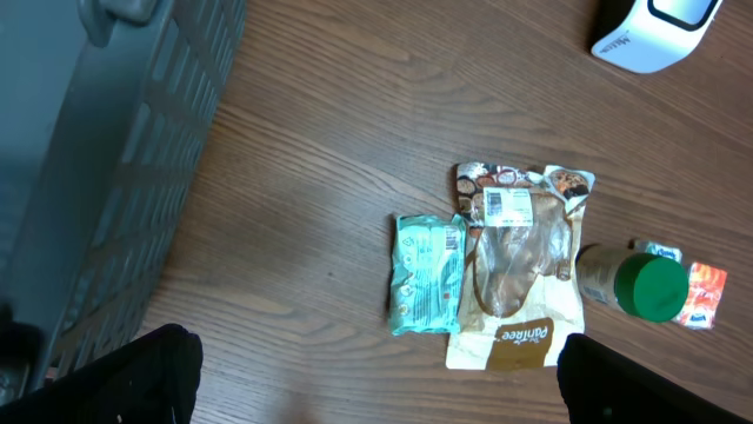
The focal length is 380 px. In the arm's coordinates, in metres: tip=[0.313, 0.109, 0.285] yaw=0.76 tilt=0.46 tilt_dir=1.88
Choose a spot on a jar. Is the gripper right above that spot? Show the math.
Jar: at (633, 280)
Where the gripper would land: (312, 234)
Gap right in the image ≈ 0.301 m
Gap up in the image ≈ -0.039 m
Image right, in the arm's axes = (cos(yaw), sin(yaw)) = (cos(0.76), sin(0.76)) = (0.725, 0.689)
Image up, in the arm's axes = (-sin(yaw), cos(yaw)) = (-0.689, 0.725)
Move = gap right × image right + gap up × image up = 0.301 × (0.725, 0.689) + (-0.039) × (-0.689, 0.725) = (0.245, 0.179) m
Goal = tip + move = (0.313, 0.109) + (0.245, 0.179) = (0.558, 0.288) m
Distance to move = √(0.245² + 0.179²) = 0.303 m
Lined up (within 0.02 m)? 0.303 ≥ 0.02, so no
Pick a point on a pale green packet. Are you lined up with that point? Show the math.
Pale green packet: at (430, 239)
Where the gripper would land: (312, 234)
Gap right in the image ≈ 0.115 m
Gap up in the image ≈ -0.004 m
Image right, in the arm's axes = (cos(yaw), sin(yaw)) = (cos(0.76), sin(0.76)) = (0.725, 0.689)
Image up, in the arm's axes = (-sin(yaw), cos(yaw)) = (-0.689, 0.725)
Move = gap right × image right + gap up × image up = 0.115 × (0.725, 0.689) + (-0.004) × (-0.689, 0.725) = (0.086, 0.076) m
Goal = tip + move = (0.313, 0.109) + (0.086, 0.076) = (0.399, 0.185) m
Distance to move = √(0.086² + 0.076²) = 0.115 m
Lined up (within 0.02 m)? 0.115 ≥ 0.02, so no
